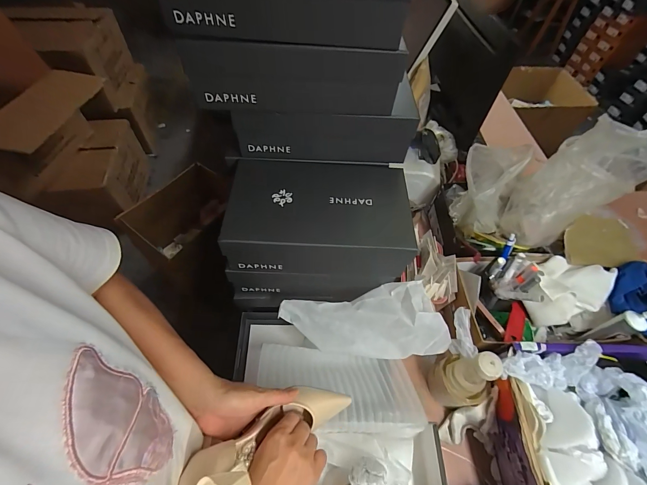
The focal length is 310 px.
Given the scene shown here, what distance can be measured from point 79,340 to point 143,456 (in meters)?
0.111

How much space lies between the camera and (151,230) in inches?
56.10

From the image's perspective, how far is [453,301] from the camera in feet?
2.145

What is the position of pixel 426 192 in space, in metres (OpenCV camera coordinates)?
(0.280, -0.137, 0.833)

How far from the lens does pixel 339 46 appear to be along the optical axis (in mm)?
396

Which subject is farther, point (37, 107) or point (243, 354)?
point (37, 107)

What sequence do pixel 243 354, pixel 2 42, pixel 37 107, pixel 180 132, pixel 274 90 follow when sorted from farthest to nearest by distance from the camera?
1. pixel 180 132
2. pixel 37 107
3. pixel 2 42
4. pixel 243 354
5. pixel 274 90

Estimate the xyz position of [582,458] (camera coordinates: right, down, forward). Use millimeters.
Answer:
(364, 304, 433)

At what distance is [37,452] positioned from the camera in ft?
0.623

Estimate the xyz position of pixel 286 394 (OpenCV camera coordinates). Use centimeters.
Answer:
(-4.9, 20.3, 41.0)

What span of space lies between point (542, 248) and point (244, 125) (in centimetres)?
69.1

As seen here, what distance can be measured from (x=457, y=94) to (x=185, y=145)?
1.616 metres

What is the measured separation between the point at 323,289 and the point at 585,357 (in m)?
0.448

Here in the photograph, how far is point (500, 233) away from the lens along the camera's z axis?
2.382ft

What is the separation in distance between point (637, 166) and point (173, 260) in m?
1.270

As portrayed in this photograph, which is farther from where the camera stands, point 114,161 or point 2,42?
point 114,161

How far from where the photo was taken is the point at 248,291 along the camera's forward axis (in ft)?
1.959

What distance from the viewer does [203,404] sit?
36.5 cm

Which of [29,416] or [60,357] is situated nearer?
[29,416]

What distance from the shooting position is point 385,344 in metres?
0.567

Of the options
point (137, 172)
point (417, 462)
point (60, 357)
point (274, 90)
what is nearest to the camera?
point (60, 357)

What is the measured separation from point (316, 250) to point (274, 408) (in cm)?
22.8

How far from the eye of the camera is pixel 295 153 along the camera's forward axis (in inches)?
21.67
